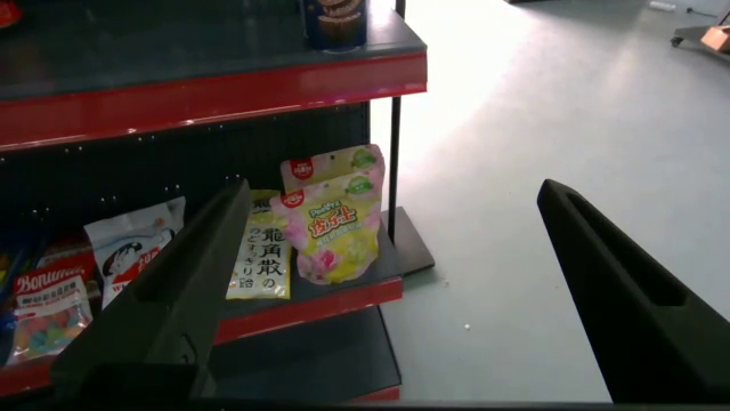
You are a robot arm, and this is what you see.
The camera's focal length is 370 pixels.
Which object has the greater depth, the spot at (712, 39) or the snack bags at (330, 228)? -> The spot at (712, 39) sits farther back.
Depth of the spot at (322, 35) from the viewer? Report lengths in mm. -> Maybe 358 millimetres.
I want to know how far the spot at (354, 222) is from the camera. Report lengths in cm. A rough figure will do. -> 62 centimetres or so.
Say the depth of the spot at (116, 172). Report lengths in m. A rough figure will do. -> 0.74 metres from the camera.
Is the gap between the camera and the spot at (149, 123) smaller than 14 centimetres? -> no
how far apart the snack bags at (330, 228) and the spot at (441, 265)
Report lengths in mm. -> Just about 874 millimetres.
